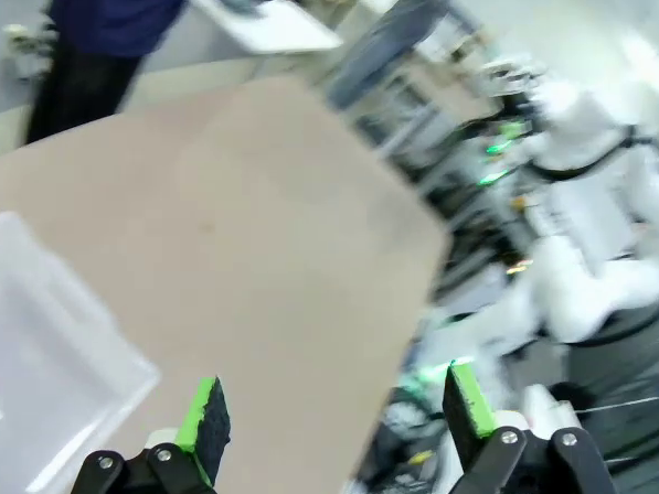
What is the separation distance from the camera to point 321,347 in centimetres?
59.9

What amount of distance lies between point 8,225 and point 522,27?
443.8 centimetres

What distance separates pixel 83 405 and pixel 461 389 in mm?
352

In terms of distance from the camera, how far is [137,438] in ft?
1.09

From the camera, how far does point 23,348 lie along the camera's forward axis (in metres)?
0.29

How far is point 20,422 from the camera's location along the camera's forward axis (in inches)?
9.99

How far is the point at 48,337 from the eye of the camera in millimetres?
320

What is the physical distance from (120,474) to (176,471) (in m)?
0.02

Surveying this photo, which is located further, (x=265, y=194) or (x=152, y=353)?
(x=265, y=194)

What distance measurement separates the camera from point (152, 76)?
1643mm

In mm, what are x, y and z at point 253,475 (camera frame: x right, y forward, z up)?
(-84, 395, -258)

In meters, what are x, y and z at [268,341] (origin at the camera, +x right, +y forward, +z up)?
(-0.082, 0.532, -0.129)

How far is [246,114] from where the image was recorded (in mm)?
848

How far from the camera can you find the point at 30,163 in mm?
401

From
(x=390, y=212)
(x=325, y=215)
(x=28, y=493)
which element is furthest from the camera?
(x=390, y=212)

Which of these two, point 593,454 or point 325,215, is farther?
point 325,215

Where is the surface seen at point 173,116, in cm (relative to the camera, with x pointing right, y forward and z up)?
(-27.9, 66.2, 23.9)

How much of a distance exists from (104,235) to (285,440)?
1.109 feet

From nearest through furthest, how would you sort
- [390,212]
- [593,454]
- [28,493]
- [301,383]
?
1. [593,454]
2. [28,493]
3. [301,383]
4. [390,212]

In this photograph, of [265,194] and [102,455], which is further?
[265,194]

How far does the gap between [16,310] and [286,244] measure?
449 mm

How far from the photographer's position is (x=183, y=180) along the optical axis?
1.937 ft

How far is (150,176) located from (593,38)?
435.0 cm
